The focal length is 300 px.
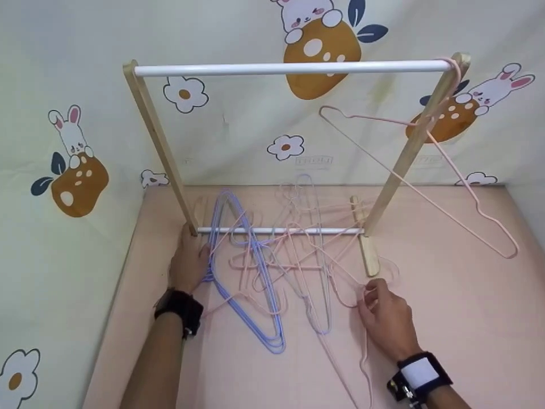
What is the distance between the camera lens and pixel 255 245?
2.307 feet

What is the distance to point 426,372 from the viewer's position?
48.2cm

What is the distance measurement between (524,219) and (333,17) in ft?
2.38

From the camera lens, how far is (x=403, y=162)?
53.5 cm

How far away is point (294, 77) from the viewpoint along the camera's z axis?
0.53 meters

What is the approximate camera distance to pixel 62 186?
480mm

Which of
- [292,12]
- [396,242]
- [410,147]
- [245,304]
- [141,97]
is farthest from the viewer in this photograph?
[396,242]

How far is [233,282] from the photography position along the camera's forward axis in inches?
26.84

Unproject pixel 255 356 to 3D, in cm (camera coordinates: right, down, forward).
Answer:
(-3.6, 30.5, 59.9)

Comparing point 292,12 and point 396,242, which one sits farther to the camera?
point 396,242

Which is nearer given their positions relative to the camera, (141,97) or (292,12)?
(141,97)

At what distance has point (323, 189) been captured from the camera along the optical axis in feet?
2.76

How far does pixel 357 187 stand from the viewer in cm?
84.7

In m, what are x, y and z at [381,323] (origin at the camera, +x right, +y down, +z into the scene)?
(0.198, 0.216, 0.556)

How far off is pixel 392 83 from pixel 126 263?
0.70m

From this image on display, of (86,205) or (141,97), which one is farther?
(86,205)

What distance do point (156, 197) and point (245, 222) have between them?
0.29m

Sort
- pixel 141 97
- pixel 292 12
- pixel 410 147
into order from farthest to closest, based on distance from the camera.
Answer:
pixel 410 147 → pixel 292 12 → pixel 141 97

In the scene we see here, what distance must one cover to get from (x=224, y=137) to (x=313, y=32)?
0.965 feet

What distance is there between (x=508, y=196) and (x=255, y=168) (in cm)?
68.7

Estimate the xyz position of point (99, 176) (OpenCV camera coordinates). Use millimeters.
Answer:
(-343, -54, 563)

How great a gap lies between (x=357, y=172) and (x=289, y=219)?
0.22 meters

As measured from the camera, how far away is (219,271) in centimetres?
69.9
